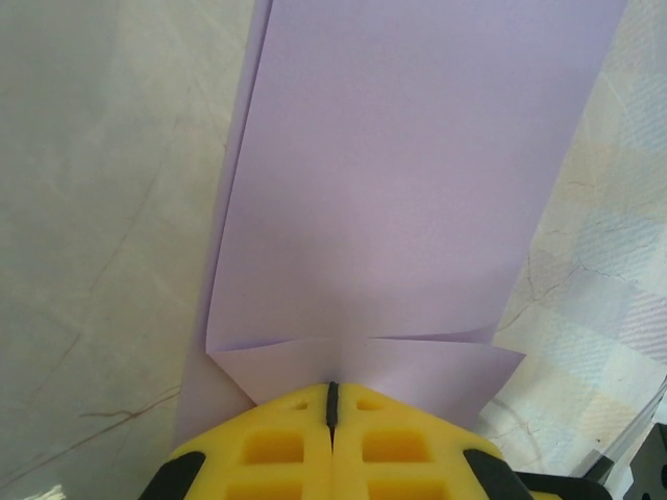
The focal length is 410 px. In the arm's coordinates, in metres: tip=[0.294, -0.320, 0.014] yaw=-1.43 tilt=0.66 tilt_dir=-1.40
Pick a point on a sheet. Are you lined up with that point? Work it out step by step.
Sheet: at (396, 188)
Spot straight below the gripper: (326, 402)
Offset right in the picture: about 0.017 m
Offset up in the picture: about 0.047 m
Picture right, in the arm's axes = (cos(yaw), sin(yaw)) = (cos(-1.43), sin(-1.43)) = (0.140, -0.990)
Picture up, in the arm's axes = (-sin(yaw), cos(yaw)) = (0.990, 0.140)
Move = offset right * picture right + offset up * picture up = 0.017 * (0.140, -0.990) + 0.047 * (0.990, 0.140) = (0.049, -0.010) m
Goal = tip + move = (0.294, -0.320) + (0.049, -0.010) = (0.343, -0.330) m
Distance to move = sqrt(0.049^2 + (-0.010)^2) = 0.050 m
Lined up (within 0.02 m)? 0.050 >= 0.02, so no
